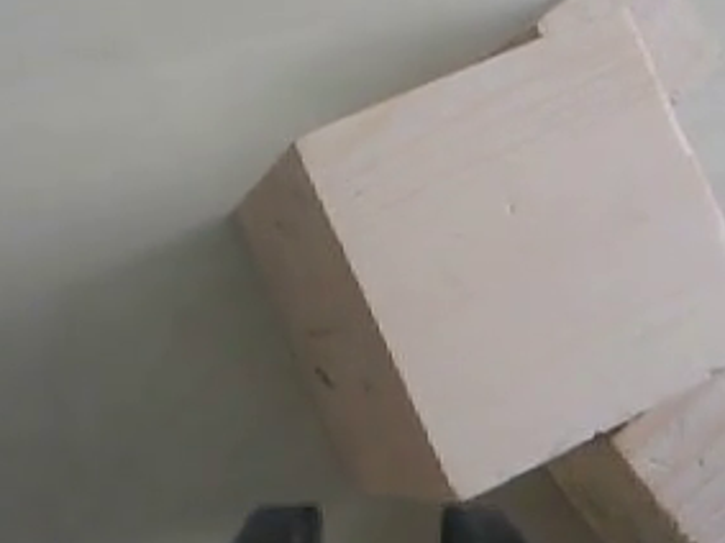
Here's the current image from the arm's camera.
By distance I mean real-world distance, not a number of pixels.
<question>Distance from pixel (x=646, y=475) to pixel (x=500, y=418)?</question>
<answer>It's about 5.5 centimeters.</answer>
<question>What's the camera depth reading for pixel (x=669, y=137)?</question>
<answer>It's roughly 26.1 centimeters from the lens.</answer>
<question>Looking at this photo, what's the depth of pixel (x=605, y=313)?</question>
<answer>Pixel (x=605, y=313) sits about 25.3 centimeters away.</answer>
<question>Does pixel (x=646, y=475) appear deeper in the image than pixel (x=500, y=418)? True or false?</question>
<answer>true</answer>
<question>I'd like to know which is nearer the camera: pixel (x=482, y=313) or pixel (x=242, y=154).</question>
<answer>That's pixel (x=482, y=313).</answer>
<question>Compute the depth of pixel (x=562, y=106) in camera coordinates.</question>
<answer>It's roughly 25.7 centimeters from the lens.</answer>
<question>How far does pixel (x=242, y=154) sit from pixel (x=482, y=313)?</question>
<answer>Roughly 9.8 centimeters.</answer>
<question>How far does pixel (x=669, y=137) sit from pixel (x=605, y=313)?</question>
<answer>Straight line: 4.0 centimeters.</answer>
